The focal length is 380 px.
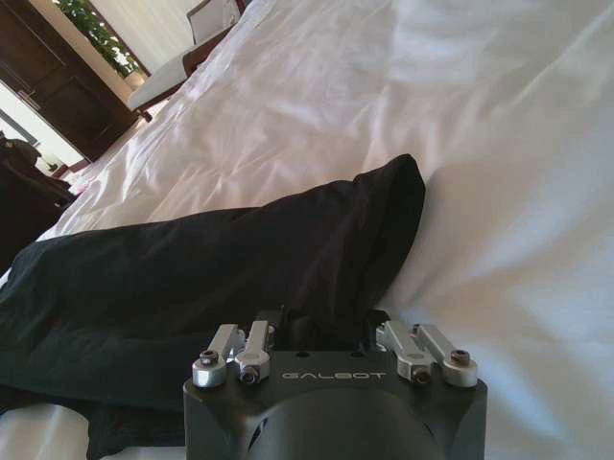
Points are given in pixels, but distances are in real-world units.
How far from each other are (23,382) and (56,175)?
17.136 feet

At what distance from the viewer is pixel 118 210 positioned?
518 mm

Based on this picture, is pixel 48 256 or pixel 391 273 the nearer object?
pixel 391 273

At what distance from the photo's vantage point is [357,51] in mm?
469

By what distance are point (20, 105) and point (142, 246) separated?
4.906 m

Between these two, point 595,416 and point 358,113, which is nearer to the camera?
point 595,416

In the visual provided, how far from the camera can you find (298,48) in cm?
59.6

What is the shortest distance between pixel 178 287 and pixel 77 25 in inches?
218.11

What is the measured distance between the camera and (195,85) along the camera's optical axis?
0.898 meters

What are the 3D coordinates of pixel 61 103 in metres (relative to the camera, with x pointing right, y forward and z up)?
(-2.766, 4.262, 1.489)

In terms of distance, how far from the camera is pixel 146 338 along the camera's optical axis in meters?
0.279

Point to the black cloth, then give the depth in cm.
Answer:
[210,279], 29.3 cm

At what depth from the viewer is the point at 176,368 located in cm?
24.2

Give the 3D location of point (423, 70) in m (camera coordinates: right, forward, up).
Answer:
(0.116, 0.359, 0.157)

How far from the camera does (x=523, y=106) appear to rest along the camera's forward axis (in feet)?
0.763

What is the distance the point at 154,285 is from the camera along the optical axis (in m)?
0.318

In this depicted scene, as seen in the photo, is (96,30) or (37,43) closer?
(37,43)

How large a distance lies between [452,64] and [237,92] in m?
0.380
